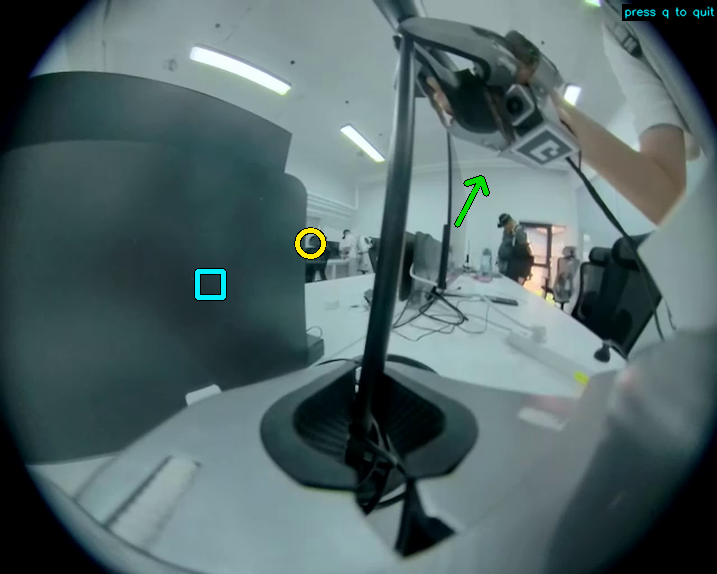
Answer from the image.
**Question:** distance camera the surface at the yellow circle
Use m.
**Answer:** 2.561 metres

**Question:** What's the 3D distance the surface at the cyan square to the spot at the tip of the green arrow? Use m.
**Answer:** 4.417 metres

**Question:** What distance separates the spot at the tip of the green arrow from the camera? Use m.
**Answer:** 2.786 metres

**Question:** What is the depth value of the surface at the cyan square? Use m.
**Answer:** 0.112 metres

